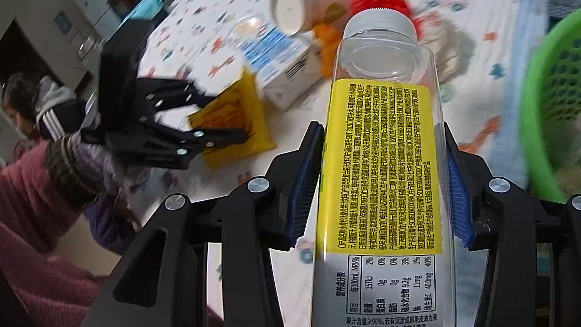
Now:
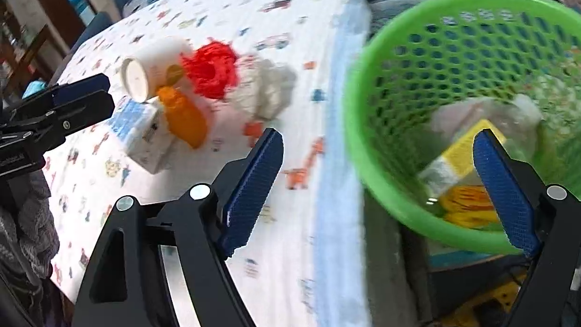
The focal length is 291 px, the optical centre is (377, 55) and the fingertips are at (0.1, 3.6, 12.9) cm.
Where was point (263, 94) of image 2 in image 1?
[443, 56]
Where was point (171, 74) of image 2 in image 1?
[331, 12]
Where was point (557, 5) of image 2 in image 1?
out of view
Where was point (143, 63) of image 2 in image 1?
out of view
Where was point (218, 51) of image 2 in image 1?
out of view
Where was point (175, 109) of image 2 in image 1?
[332, 50]
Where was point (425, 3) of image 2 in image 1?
out of view
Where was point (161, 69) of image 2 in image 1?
[322, 4]
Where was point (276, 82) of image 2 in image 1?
[458, 46]
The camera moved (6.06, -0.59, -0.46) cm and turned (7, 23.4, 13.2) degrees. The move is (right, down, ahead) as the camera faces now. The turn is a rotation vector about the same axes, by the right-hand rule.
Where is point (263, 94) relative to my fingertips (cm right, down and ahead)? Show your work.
Same point in image 1: (443, 56)
Lens distortion: too large to triangulate
Depth ~ 24.2 cm
Right of the camera ~ -10.2 cm
Down from the camera ~ 3.5 cm
Offset = (right, down, depth) - fingertips = (-10.2, 3.5, 24.2) - (0.1, 3.6, 12.9) = (-10.3, -0.1, 11.3) cm
Would closing now pinch that exact spot? no
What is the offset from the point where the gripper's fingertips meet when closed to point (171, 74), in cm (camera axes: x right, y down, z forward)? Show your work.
Same point in image 1: (331, 12)
Lens distortion: too large to triangulate
Depth ~ 26.1 cm
Right of the camera ~ -22.7 cm
Down from the camera ~ 2.1 cm
Offset = (right, down, depth) - fingertips = (-22.7, 2.1, 26.1) - (0.1, 3.6, 12.9) = (-22.8, -1.5, 13.2) cm
Would closing now pinch that exact spot? no
